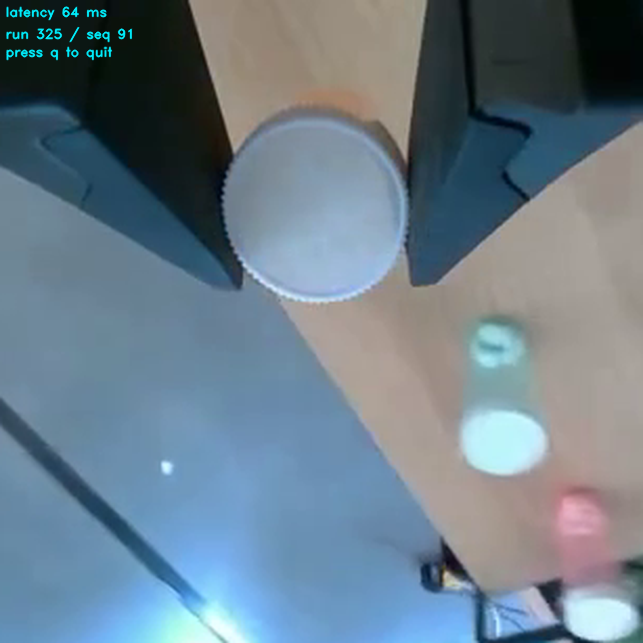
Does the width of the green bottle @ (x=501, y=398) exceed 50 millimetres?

no

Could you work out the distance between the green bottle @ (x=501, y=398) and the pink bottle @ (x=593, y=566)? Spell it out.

one hundred one millimetres

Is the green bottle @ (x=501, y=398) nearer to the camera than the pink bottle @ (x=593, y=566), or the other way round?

the green bottle

